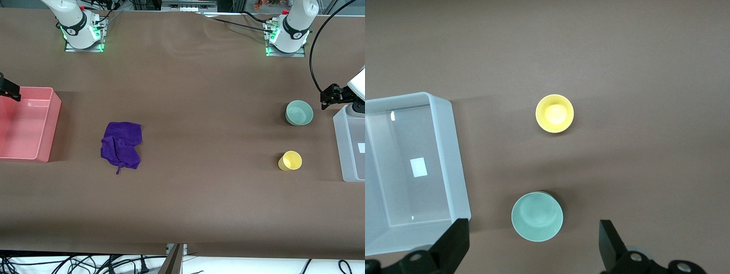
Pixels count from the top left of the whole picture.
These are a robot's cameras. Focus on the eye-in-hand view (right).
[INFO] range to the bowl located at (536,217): 0.55 m
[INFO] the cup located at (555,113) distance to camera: 0.50 m
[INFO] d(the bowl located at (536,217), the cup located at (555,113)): 0.26 m
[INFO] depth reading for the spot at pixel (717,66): 0.50 m
